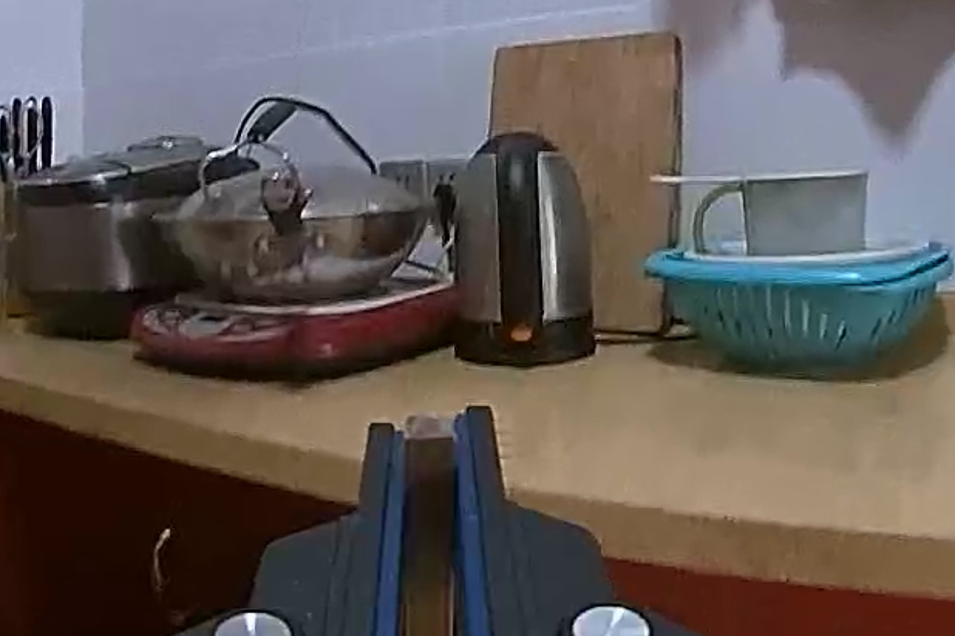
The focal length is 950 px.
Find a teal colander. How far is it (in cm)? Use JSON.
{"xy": [796, 295], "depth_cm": 76.2}
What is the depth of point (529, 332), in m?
0.916
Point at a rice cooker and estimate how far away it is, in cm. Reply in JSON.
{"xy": [108, 226], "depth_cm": 112.7}
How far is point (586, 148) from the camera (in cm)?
111.2
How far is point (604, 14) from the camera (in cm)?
114.1
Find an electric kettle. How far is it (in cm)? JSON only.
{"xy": [526, 257], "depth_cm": 91.1}
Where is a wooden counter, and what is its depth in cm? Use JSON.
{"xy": [727, 442], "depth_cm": 64.0}
